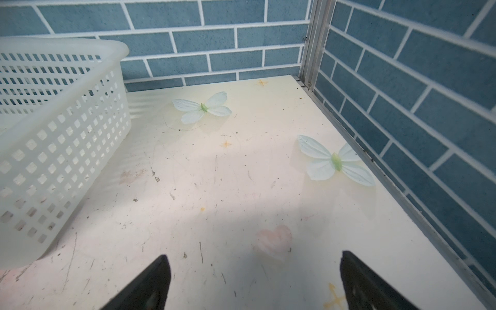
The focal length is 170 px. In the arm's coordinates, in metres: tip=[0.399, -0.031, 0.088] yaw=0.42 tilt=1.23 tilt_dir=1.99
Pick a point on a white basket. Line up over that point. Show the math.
White basket: pixel (64, 110)
Going straight down, the gripper lands at: (250, 288)
Gap right in the picture ≈ -0.165 m
Gap up in the picture ≈ 0.106 m
Picture right, in the arm's axes = (cos(yaw), sin(yaw)) = (cos(0.42), sin(0.42)) = (0.913, 0.408)
Picture up, in the arm's axes = (-sin(yaw), cos(yaw)) = (-0.408, 0.913)
Move = gap right × picture right + gap up × picture up = -0.165 × (0.913, 0.408) + 0.106 × (-0.408, 0.913) = (-0.194, 0.029) m
Goal = tip + move = (0.399, -0.031) + (-0.194, 0.029) = (0.205, -0.002) m
Distance to move = √((-0.194)² + 0.029²) = 0.196 m
Lined up to begin with (within 0.02 m)? 0.196 ≥ 0.02, so no
